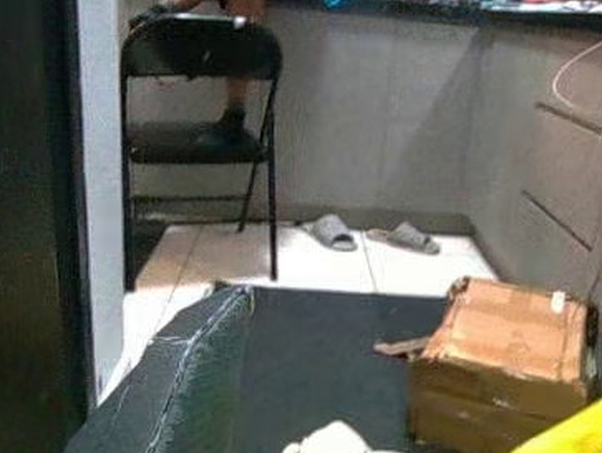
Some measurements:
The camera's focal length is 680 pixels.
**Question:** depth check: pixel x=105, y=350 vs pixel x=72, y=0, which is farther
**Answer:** pixel x=105, y=350

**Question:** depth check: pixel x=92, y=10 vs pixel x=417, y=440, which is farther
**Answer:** pixel x=417, y=440

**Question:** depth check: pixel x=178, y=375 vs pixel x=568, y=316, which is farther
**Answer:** pixel x=568, y=316

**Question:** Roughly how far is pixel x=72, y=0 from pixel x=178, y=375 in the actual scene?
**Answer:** about 95.2 cm

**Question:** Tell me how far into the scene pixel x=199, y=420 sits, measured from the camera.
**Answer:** about 8.6 cm

